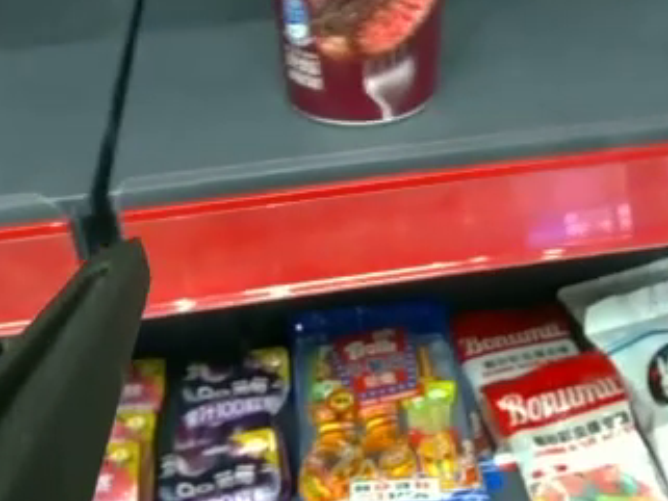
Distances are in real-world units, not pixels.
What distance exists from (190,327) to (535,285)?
1.213ft

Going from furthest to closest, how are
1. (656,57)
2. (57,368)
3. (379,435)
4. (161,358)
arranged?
(161,358) > (379,435) > (656,57) > (57,368)

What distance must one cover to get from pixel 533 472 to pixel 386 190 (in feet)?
1.357

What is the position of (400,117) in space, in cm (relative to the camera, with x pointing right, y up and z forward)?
(2.7, 5.3, 27.7)

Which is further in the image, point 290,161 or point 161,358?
point 161,358

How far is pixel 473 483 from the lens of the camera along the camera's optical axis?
560 mm

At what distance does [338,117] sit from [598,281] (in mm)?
525

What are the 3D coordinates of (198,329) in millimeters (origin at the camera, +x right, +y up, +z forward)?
(-138, -83, 700)

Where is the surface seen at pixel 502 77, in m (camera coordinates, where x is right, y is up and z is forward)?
(0.073, 0.074, 0.297)

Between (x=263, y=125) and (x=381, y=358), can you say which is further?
(x=381, y=358)

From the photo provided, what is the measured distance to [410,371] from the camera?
64.1 centimetres

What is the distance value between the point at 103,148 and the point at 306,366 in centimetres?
41.1

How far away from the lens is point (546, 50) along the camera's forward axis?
31.3cm

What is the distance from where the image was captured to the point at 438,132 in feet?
0.879

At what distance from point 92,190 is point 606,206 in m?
0.193

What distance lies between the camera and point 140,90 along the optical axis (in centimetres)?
31.1

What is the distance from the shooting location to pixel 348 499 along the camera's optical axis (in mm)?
552

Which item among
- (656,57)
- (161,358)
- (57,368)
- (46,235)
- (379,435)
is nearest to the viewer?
(57,368)

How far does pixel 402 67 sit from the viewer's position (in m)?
0.265

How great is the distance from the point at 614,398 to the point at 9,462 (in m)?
0.597

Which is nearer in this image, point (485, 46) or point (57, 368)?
point (57, 368)

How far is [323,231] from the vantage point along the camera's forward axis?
253 mm

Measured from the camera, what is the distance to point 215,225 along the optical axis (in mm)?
249
